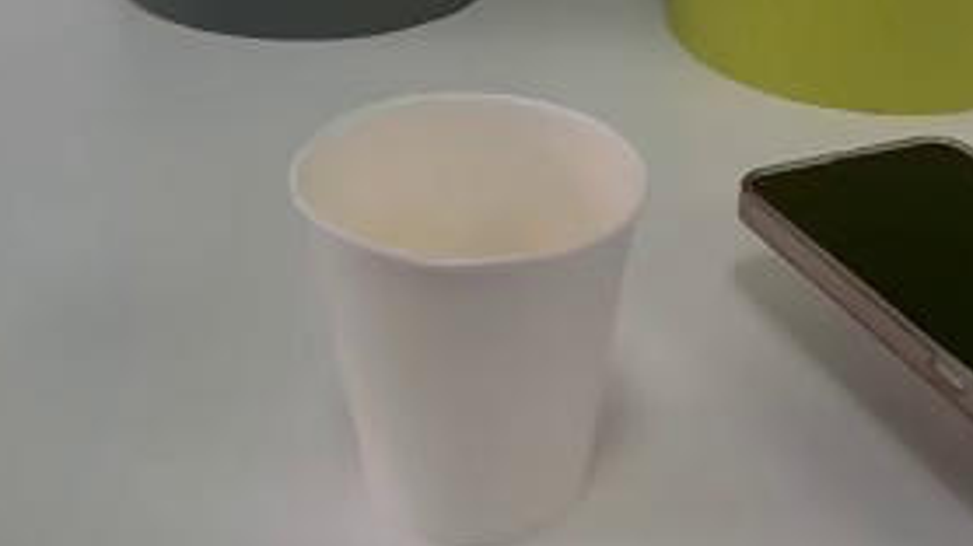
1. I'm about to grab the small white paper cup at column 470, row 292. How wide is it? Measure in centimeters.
~6.0cm.
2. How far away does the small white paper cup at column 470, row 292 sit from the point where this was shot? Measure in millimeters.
~257mm.
